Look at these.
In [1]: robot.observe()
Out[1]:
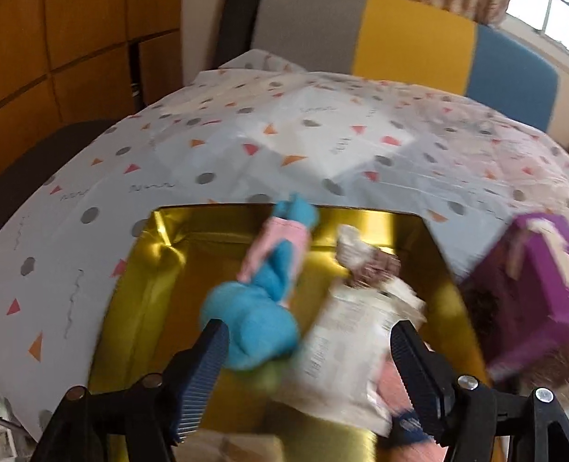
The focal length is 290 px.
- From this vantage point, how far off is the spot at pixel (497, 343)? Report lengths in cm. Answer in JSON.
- {"result_cm": 16.3}
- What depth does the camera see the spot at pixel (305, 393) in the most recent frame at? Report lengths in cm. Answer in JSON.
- {"result_cm": 17.4}
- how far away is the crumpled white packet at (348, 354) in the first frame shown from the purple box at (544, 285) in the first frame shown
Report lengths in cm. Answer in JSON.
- {"result_cm": 14.8}
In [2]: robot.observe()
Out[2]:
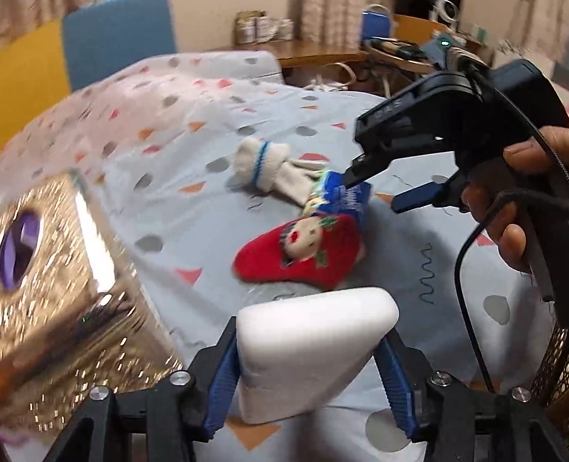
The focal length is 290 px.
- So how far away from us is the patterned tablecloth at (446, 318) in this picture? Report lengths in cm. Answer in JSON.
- {"result_cm": 18.9}
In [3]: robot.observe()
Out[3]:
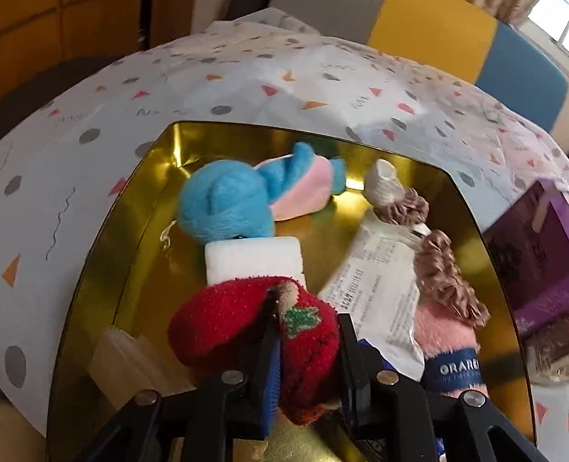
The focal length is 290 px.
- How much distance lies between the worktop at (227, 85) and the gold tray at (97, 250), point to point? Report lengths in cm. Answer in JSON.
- {"result_cm": 33.2}
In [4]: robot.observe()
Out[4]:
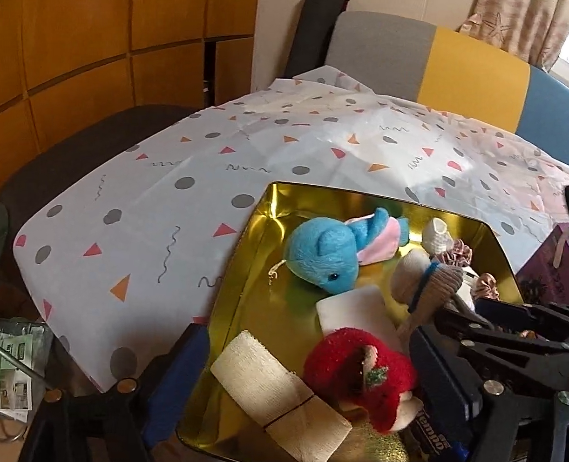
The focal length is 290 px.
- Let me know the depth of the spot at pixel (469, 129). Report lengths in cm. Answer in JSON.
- {"result_cm": 75.6}
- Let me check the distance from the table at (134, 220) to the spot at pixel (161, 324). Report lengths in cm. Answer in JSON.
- {"result_cm": 16.8}
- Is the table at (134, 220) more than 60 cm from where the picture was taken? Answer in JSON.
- {"result": false}
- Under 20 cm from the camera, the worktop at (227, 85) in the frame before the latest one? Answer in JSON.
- {"result": false}
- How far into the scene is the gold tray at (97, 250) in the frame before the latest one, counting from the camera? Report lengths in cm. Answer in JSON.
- {"result_cm": 14.1}
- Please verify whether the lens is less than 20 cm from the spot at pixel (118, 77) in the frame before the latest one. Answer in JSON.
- {"result": false}
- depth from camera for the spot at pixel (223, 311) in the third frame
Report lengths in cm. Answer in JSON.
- {"result_cm": 11.4}
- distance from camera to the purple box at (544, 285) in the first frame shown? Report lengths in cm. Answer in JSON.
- {"result_cm": 13.0}
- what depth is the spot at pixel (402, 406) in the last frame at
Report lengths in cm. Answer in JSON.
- {"result_cm": 13.3}
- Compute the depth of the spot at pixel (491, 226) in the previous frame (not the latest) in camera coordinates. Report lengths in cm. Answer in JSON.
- {"result_cm": 22.8}
